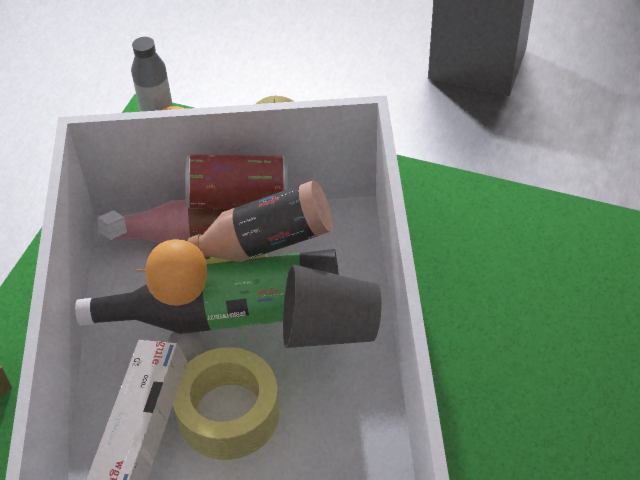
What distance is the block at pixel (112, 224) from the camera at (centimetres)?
123.7
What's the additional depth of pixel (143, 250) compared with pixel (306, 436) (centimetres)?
17.9
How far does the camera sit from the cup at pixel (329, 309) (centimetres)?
103.6
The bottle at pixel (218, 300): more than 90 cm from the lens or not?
yep
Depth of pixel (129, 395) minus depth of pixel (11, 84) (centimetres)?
-148.7
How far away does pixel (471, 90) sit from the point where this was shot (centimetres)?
249.2
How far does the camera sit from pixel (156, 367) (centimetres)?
108.2
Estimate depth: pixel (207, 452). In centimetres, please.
110.0
